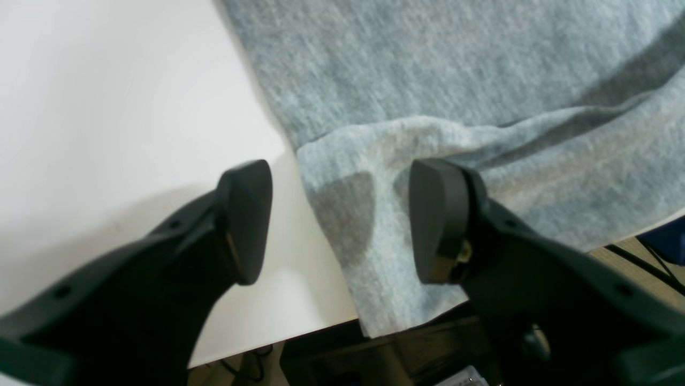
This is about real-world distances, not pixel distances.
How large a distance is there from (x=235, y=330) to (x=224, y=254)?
0.433 feet

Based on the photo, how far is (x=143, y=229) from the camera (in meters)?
0.171

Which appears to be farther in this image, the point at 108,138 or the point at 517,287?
the point at 108,138

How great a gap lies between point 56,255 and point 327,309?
17.5 cm

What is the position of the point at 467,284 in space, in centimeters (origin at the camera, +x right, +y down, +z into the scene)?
(3.5, 2.6, 8.6)

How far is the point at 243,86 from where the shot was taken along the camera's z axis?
14.6 centimetres

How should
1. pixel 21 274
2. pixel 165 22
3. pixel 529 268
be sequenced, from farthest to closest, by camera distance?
pixel 21 274, pixel 165 22, pixel 529 268

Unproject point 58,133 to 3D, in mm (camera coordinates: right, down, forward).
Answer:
(-156, -34, 154)

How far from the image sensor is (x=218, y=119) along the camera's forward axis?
0.149 metres

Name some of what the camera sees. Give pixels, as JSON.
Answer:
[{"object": "T-shirt", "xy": [374, 177]}]

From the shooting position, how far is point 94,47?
0.447ft

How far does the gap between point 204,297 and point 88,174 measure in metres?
0.142

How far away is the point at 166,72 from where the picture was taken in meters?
0.140

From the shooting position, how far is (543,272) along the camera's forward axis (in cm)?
6.3

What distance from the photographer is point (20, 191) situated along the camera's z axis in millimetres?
170

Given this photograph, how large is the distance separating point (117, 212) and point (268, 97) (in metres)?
0.113

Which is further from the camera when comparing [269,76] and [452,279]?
[269,76]

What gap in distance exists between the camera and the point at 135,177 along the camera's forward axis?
0.160m
